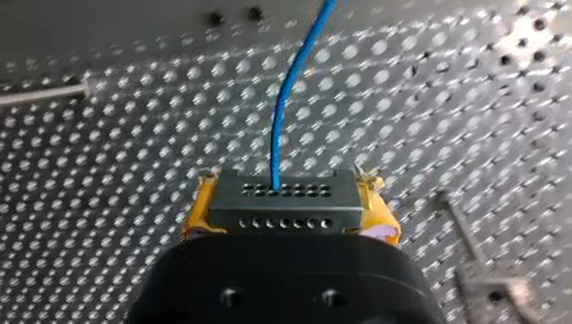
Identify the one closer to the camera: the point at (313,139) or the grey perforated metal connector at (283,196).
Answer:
the grey perforated metal connector at (283,196)
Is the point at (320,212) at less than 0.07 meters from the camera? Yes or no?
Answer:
no
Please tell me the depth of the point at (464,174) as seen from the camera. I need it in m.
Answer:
0.298 meters
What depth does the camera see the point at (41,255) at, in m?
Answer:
0.400 meters
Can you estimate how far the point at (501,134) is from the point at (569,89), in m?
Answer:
0.050 meters
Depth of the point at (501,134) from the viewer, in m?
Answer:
0.284 meters
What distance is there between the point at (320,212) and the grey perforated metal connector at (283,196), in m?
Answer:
0.013 meters
